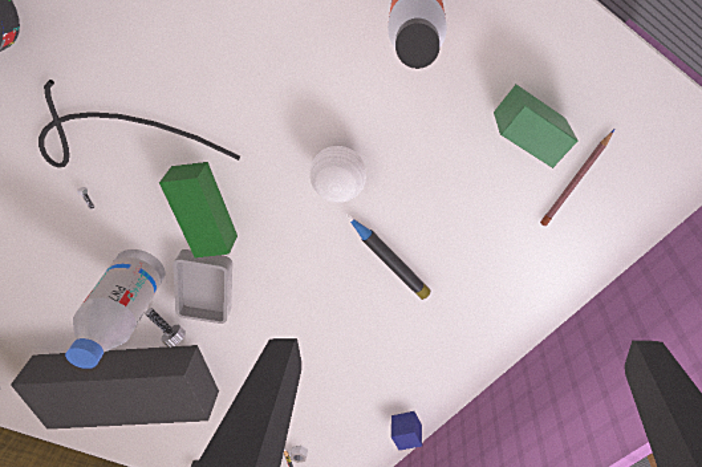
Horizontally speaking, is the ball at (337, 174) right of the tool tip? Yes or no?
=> no
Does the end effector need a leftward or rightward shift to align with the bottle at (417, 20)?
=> Left, I think.
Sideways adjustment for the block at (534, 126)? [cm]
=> Looks like 8.8cm right.
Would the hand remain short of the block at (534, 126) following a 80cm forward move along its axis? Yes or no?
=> no
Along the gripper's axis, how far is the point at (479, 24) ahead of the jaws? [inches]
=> Looks like 15.7in.
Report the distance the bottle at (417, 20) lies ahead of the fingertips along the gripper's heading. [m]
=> About 0.266m, forward only.
